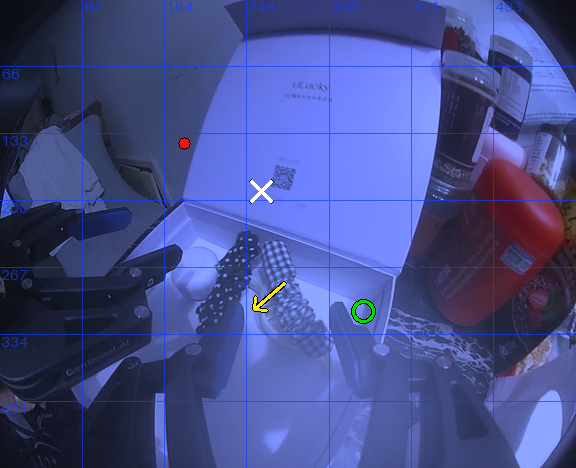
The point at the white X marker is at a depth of 183 mm.
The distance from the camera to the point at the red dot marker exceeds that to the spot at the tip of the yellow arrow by 326 mm.
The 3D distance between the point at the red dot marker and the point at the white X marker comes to 498 mm.
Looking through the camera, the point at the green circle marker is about 192 mm away.
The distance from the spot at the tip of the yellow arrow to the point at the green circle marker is 101 mm.
